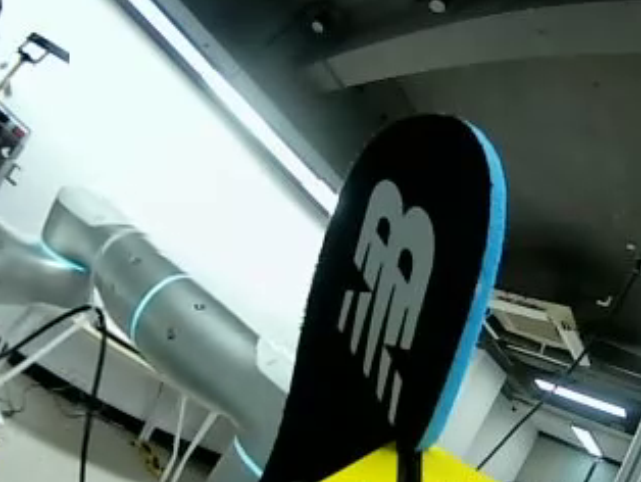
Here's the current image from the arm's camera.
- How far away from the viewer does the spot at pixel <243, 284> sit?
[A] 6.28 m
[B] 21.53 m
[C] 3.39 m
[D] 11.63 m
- [C]
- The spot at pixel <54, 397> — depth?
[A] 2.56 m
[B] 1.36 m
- [A]
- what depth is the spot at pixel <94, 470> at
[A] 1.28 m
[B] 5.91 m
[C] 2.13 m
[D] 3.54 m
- [C]
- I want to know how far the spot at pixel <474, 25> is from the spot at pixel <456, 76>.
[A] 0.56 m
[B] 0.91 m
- [B]
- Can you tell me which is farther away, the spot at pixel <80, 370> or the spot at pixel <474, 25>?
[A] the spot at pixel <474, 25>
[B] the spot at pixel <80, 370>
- [B]
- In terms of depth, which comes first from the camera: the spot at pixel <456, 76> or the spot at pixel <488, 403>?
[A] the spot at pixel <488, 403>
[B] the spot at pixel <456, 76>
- [B]
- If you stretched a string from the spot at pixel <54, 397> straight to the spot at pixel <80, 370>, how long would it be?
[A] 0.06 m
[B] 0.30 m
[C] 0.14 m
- [B]
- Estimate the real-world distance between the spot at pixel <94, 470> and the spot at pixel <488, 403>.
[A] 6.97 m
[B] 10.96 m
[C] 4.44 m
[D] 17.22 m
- [C]
